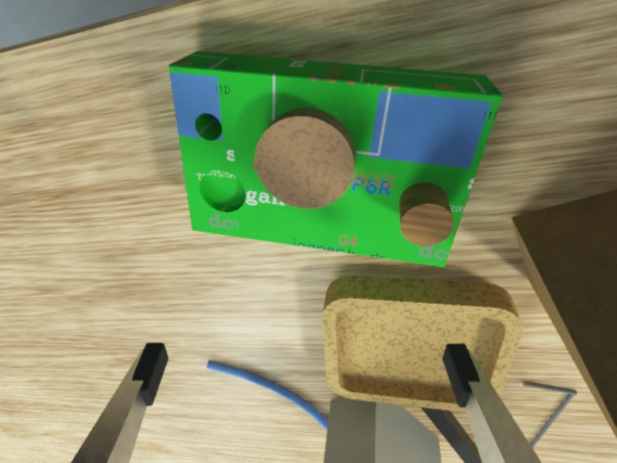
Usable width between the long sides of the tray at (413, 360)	7.9 centimeters
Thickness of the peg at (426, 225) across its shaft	1.9 centimeters
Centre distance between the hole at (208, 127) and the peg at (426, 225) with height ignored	9.3 centimeters
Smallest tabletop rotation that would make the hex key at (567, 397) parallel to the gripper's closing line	87°
